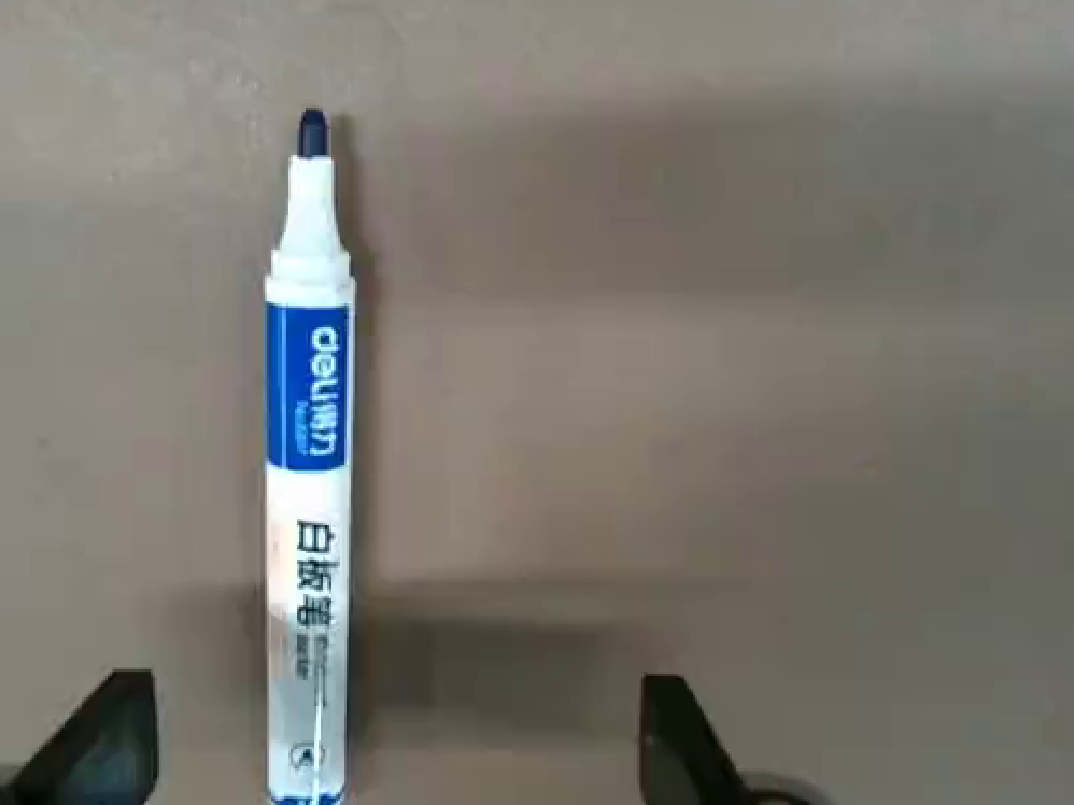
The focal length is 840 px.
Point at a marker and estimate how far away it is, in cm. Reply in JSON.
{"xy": [304, 489], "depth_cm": 14.4}
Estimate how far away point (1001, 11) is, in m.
0.122
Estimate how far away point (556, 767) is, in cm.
16.8
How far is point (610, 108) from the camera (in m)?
0.132
